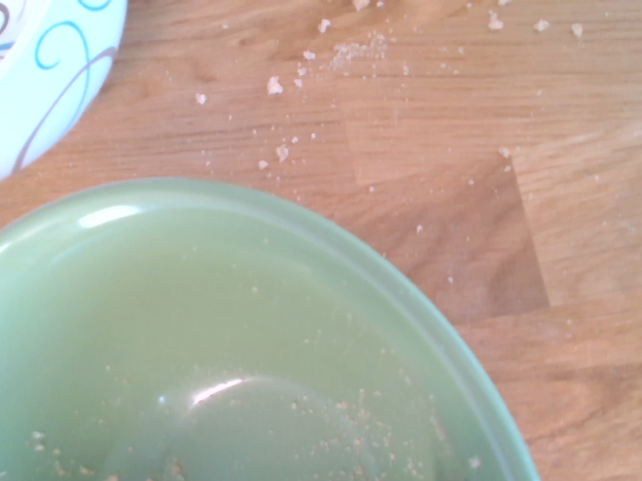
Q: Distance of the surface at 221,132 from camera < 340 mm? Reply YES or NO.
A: YES
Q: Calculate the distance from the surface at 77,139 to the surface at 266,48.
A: approximately 77 mm
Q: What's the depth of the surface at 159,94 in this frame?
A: approximately 222 mm
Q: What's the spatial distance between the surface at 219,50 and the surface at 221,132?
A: approximately 31 mm
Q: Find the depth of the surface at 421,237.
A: approximately 196 mm
